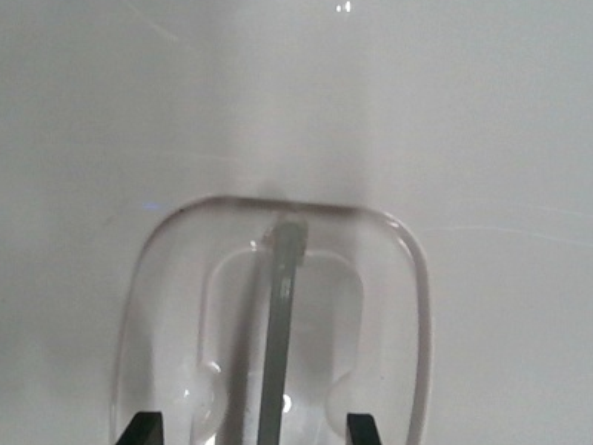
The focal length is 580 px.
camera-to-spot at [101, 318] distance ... 16.6cm
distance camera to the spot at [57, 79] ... 15.6cm
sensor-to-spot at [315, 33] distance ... 16.7cm
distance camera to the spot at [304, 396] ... 18.3cm
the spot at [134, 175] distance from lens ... 16.3cm
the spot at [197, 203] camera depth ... 16.8cm
